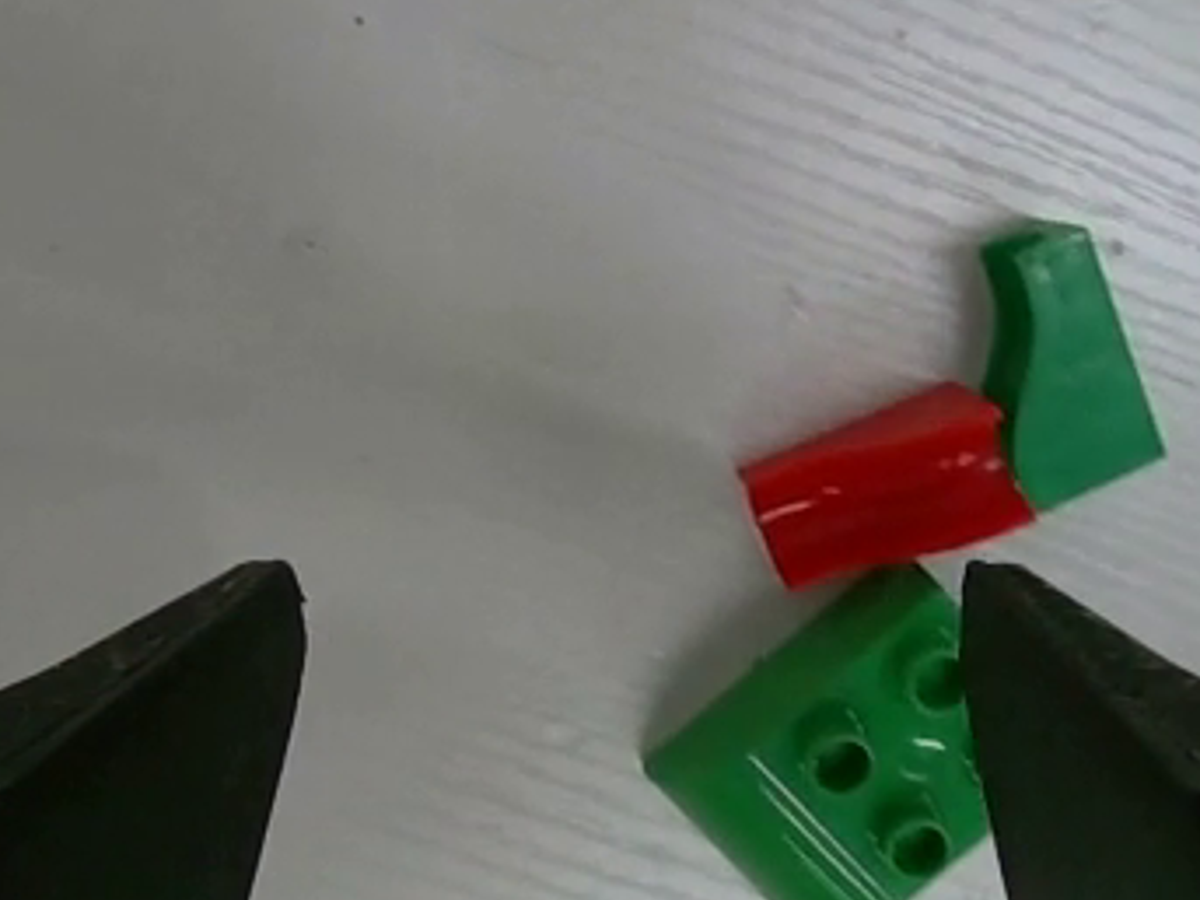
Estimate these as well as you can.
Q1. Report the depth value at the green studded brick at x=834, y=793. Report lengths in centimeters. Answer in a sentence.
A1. The depth of the green studded brick at x=834, y=793 is 17.0 cm.

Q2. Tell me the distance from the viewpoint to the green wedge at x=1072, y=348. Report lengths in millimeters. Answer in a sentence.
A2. The camera is separated from the green wedge at x=1072, y=348 by 167 mm.

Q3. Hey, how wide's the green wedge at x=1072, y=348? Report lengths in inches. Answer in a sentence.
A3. The green wedge at x=1072, y=348 has a width of 0.7 in.

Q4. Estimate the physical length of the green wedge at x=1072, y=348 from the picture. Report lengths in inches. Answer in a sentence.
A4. Along its longest axis, the green wedge at x=1072, y=348 measures 1.3 in.

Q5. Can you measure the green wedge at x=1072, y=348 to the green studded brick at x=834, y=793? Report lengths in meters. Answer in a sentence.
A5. The vector from the green wedge at x=1072, y=348 to the green studded brick at x=834, y=793 has a length of 0.062 m.

